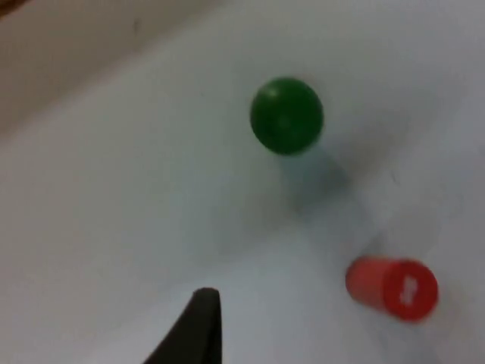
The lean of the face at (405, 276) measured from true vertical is 89°.
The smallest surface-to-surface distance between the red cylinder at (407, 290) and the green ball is 2.8 inches.
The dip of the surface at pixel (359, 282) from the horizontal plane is 90°.
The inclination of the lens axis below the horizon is 79°.
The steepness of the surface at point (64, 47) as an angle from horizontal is 0°.
